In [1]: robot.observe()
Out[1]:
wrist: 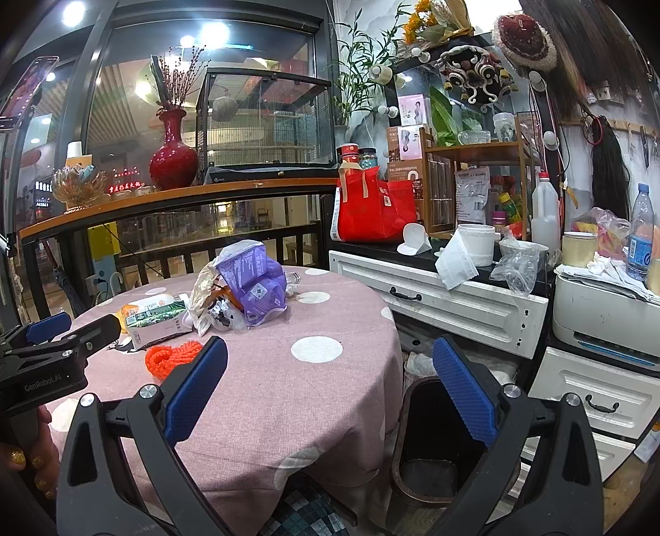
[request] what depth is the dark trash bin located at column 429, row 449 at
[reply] 49.9 centimeters.
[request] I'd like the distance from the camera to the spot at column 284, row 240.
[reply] 154.8 centimeters.
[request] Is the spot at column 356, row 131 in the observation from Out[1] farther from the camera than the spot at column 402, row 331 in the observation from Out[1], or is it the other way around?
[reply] The spot at column 356, row 131 in the observation from Out[1].
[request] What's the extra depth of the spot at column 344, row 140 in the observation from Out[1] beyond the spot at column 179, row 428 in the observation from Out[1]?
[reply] 122.2 centimeters.
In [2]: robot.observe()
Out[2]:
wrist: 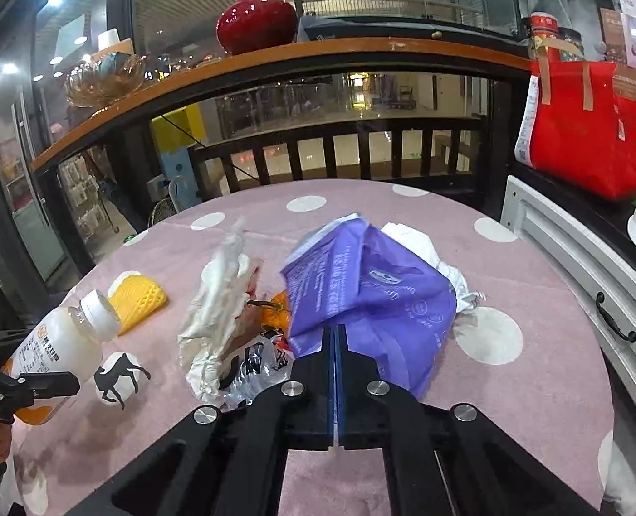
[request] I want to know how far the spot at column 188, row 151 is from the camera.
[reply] 100.8 centimeters.
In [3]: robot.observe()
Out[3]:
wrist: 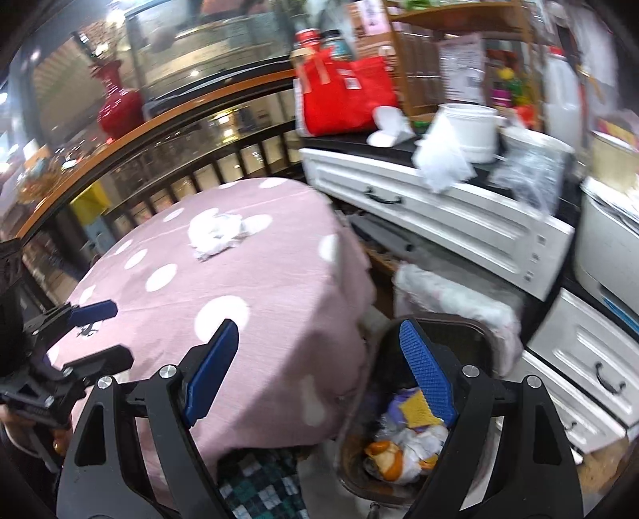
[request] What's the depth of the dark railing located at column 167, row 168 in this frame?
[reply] 107.6 centimeters.
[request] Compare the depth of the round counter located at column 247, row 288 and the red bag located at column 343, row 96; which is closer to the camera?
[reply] The round counter.
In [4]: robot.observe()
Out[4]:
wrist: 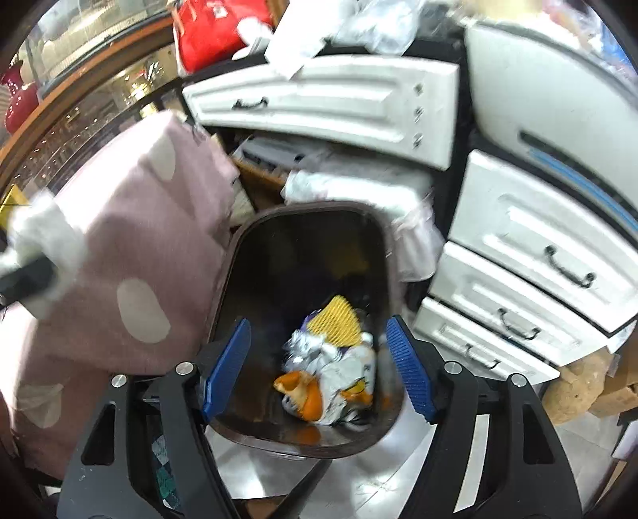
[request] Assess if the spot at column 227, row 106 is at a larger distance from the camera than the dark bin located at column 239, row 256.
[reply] Yes.
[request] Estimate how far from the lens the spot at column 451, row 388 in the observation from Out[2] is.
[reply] 17.6 centimeters.
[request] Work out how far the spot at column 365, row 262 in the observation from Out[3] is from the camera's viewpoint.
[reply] 48.1 centimeters.
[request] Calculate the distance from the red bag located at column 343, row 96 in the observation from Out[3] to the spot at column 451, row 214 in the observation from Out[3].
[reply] 38.9 centimeters.
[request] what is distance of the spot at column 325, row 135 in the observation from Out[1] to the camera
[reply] 108.2 centimeters.
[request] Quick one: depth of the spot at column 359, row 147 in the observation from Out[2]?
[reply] 106.1 centimeters.
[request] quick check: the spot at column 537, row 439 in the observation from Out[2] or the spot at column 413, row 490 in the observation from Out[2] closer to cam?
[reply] The spot at column 413, row 490 in the observation from Out[2].
